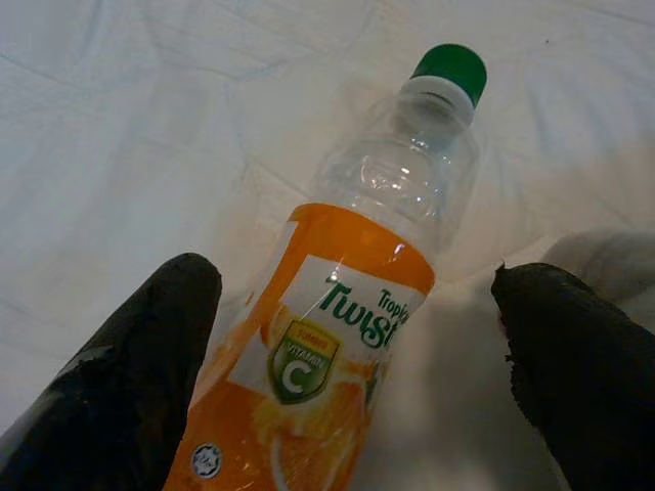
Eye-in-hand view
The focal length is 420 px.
(1) depth of the spot at (97, 199)
Solution: 6.6 inches
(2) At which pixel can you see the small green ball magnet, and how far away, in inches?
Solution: not found
(3) Order the spot at (554, 318) and the orange juice bottle at (329, 339) by distance to the camera: which is closest?
Solution: the spot at (554, 318)
(4) From the camera, how far is the spot at (63, 399)?
Solution: 2.2 inches
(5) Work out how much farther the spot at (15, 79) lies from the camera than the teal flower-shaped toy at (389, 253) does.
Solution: not in this picture
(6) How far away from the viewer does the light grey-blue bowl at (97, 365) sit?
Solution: light grey-blue bowl not visible
